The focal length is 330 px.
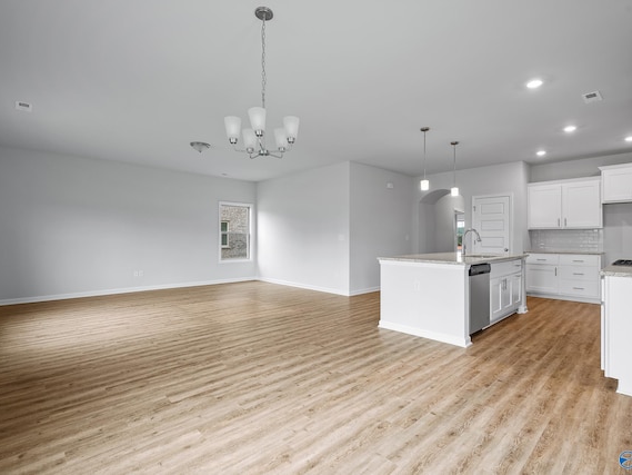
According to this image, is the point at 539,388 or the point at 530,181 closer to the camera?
the point at 539,388

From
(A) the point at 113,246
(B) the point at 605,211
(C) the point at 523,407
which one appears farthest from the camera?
(A) the point at 113,246

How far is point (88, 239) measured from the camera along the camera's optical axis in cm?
678

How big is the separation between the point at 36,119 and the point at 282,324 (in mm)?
4305

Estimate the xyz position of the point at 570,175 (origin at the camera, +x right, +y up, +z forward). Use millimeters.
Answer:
(5062, 1237, 6291)

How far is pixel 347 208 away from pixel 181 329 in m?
3.81

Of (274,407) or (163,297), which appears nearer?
(274,407)

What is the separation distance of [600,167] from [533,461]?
6053 mm

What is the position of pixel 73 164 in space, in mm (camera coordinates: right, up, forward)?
(-4715, 1432, 6640)

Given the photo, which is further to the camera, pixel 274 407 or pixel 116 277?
pixel 116 277

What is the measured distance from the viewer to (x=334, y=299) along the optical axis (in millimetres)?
6255

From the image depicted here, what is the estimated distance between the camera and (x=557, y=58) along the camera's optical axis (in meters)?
2.78

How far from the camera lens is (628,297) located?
2396 millimetres

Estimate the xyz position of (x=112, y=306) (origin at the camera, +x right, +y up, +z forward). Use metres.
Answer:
(-3.49, -1.19, 5.82)

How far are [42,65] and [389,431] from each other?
4.19 metres

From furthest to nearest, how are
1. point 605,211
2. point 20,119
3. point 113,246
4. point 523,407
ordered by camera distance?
point 113,246 > point 605,211 > point 20,119 > point 523,407

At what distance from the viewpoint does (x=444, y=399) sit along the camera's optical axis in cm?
236

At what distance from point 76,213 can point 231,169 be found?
313 cm

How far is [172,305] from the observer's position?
5.88 meters

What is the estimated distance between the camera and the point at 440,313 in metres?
3.70

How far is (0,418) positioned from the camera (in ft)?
7.46

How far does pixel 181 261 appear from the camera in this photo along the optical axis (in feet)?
26.3

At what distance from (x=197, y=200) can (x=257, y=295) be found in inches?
121
